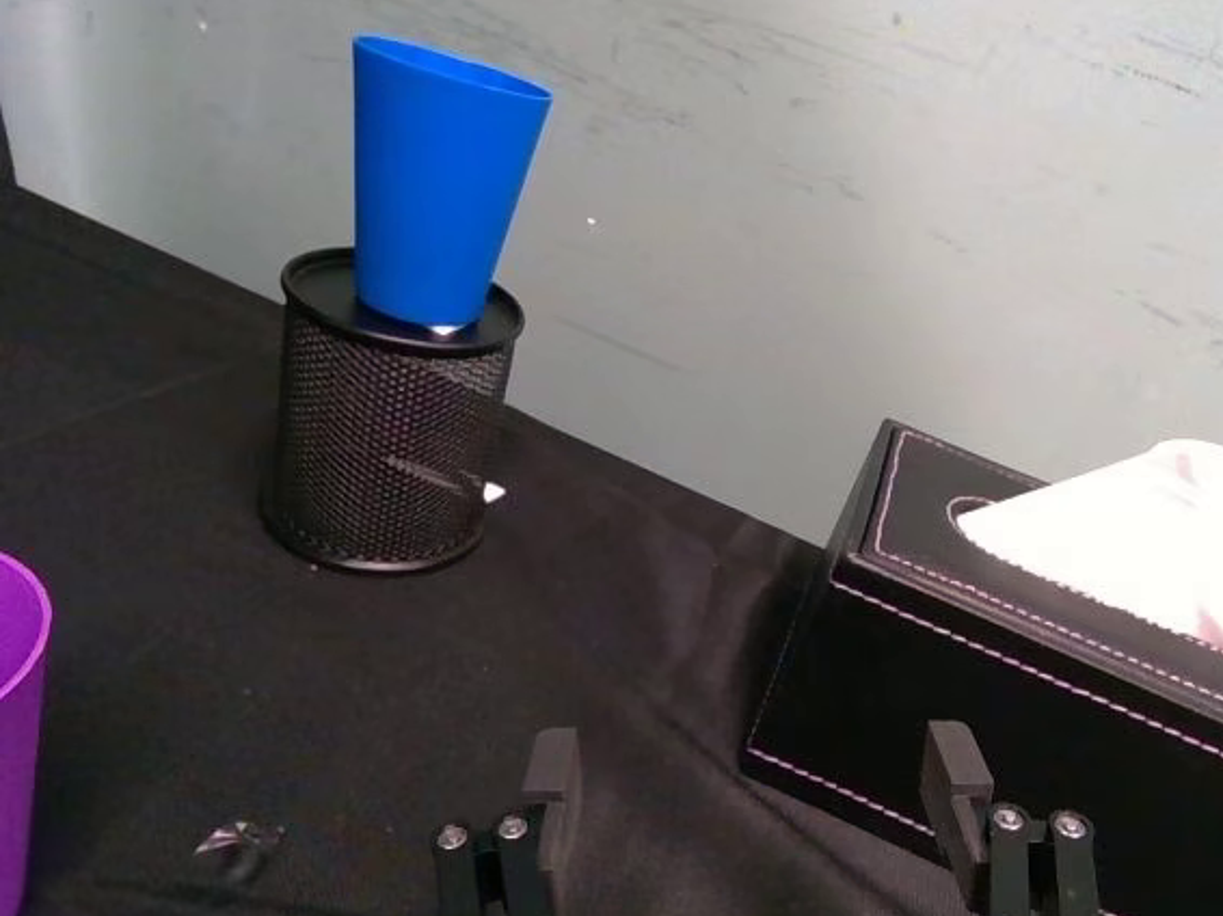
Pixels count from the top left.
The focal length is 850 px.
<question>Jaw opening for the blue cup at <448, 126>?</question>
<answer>Approx. 2.0 in</answer>
